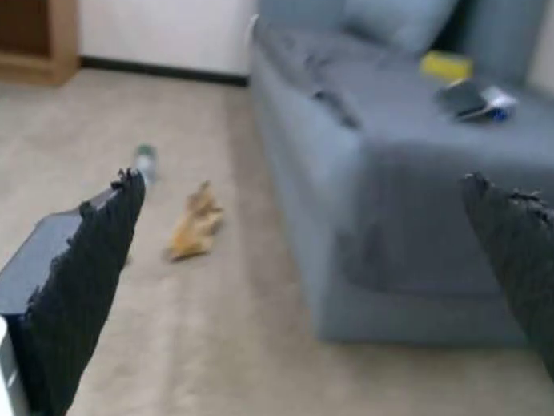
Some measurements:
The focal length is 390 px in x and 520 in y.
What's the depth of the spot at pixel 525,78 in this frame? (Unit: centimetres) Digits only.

119.7

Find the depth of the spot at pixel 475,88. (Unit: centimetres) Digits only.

75.2

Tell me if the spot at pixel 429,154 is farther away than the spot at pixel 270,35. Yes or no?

no

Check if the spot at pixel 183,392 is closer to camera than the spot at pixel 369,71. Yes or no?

yes

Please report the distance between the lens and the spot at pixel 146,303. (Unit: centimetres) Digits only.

71.1

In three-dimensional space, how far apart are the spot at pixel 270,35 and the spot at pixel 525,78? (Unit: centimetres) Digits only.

79.7

